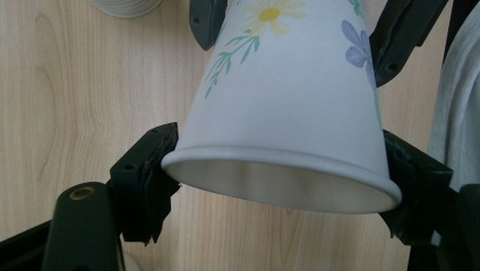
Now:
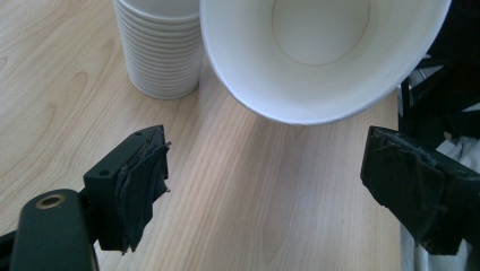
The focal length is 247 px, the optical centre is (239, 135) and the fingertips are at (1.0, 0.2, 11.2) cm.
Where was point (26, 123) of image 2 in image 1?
[34, 95]
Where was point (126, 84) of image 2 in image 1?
[92, 11]
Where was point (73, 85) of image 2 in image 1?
[42, 36]
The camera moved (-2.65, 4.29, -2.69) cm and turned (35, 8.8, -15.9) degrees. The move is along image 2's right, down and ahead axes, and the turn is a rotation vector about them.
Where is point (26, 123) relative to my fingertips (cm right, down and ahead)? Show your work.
Same point in image 1: (34, 95)
Lens distortion: small
With the camera's turn undone = (34, 95) rotated by (-35, -8.8, 15.9) degrees = (-44, 183)
Parallax in x = -44 - 26 = -70 px
Pixels from centre = -44 - 239 = -283 px
Depth = (focal length × move right - pixels from centre × move ahead) / parallax = (247 × (-2.65) - (-283) × (-2.69)) / (-70) = (-654.55 - 761.27) / (-70) = -1415.82 / (-70) = 20.2 cm
Right of the camera ≈ -17.7 cm
Down from the camera ≈ -1.0 cm
From the fingertips = (right, down, depth) - fingertips = (-17.7, -1.0, 20.2) - (1.0, 0.2, 11.2) = (-18.7, -1.2, 9.0) cm
Is that point where the fingertips would close? no
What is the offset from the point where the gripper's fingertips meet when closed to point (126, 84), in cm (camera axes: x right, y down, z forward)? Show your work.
Same point in image 1: (92, 11)
Lens distortion: small
With the camera's turn undone = (92, 11) rotated by (-35, -8.8, 15.9) degrees = (81, 128)
Parallax in x = 81 - 126 = -45 px
Pixels from centre = 81 - 239 = -158 px
Depth = (focal length × move right - pixels from centre × move ahead) / parallax = (247 × (-2.65) - (-158) × (-2.69)) / (-45) = (-654.55 - 425.02) / (-45) = -1079.57 / (-45) = 24.0 cm
Right of the camera ≈ -11.1 cm
Down from the camera ≈ -5.1 cm
From the fingertips = (right, down, depth) - fingertips = (-11.1, -5.1, 24.0) - (1.0, 0.2, 11.2) = (-12.1, -5.3, 12.8) cm
Is that point where the fingertips would close? no
